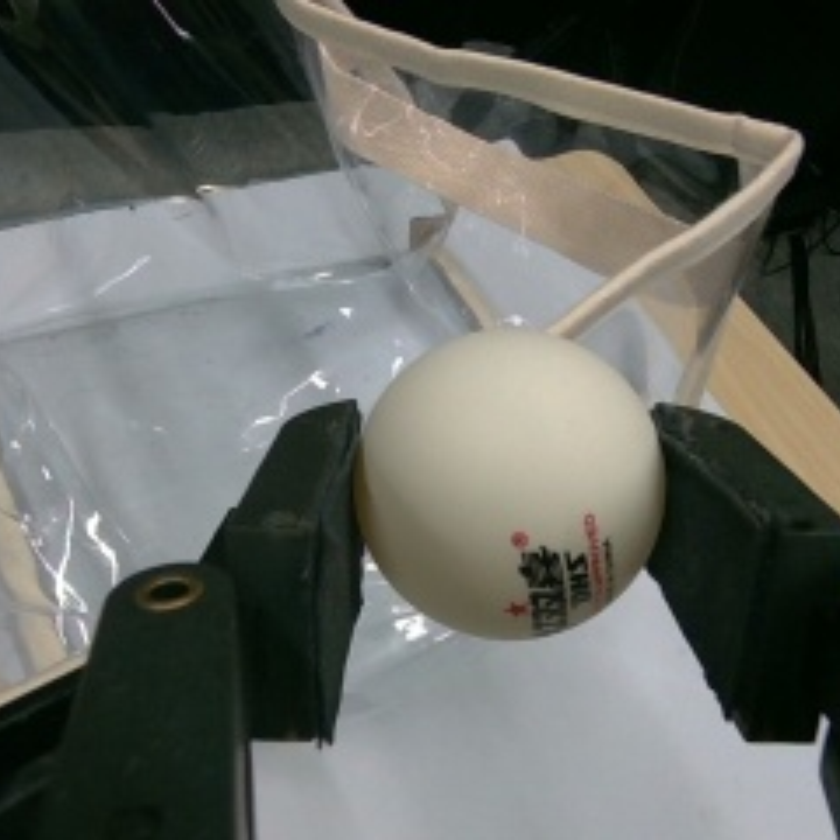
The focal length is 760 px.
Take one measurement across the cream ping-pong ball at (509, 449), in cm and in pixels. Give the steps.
Physical size ≈ 3.7 cm
Endpoints: (509, 330), (509, 638)
Size in the image = 638 - 330 = 308 px
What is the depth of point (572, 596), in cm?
8.3
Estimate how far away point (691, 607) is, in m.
0.085
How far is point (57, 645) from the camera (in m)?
0.269
